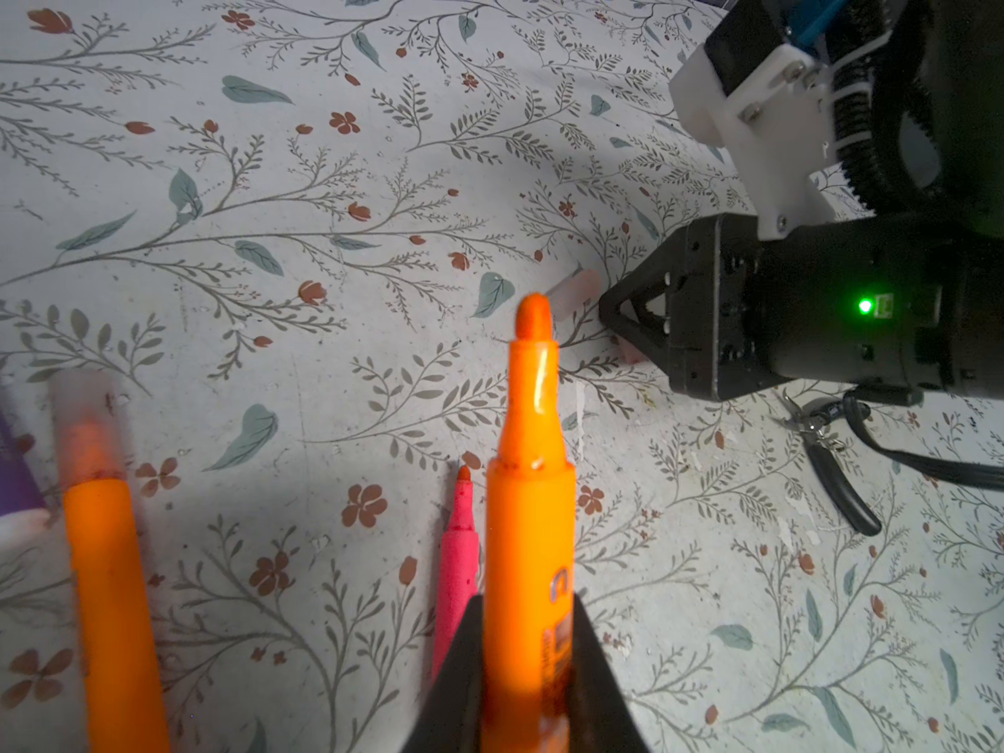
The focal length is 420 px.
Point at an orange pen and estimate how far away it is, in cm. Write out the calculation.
Pixel: (514, 649)
Edge pixels: (486, 522), (574, 525)
Span in pixels = √((574 - 486)² + (525 - 522)²) = 88 px
Real span ≈ 1.3 cm
Depth = focal length × real span / span in pixels = 420 × 1.3 / 88 = 6.2 cm
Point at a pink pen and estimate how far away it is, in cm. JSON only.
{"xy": [460, 539], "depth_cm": 16.2}
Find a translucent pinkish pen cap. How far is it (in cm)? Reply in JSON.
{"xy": [83, 390], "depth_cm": 14.0}
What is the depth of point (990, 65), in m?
0.080
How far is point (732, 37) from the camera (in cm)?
16.5
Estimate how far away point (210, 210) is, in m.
0.188
